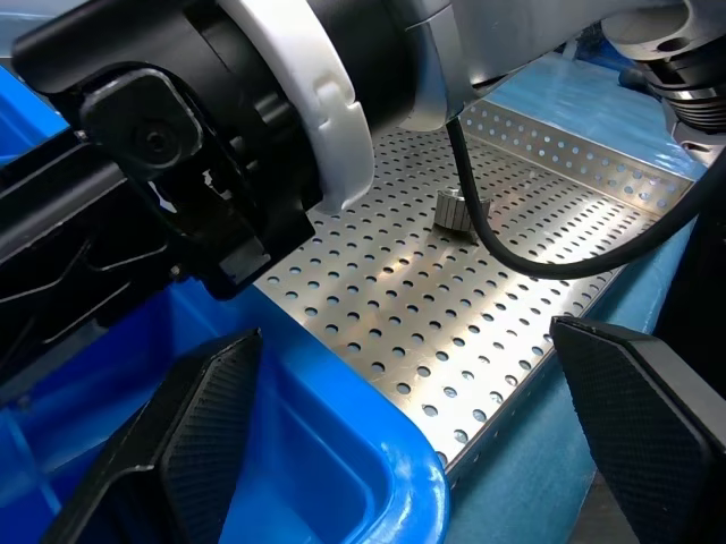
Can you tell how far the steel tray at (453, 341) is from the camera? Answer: 25.0 cm or so.
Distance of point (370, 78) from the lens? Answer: About 9.6 cm.
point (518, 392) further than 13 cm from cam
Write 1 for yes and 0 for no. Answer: 1
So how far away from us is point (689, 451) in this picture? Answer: Estimated at 6.1 cm.
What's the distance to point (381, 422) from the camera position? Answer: Roughly 10.6 cm from the viewpoint.
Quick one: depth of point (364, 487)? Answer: Approximately 10.6 cm.
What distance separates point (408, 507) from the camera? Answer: Maybe 9.2 cm.
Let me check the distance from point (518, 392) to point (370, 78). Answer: Roughly 17.4 cm.
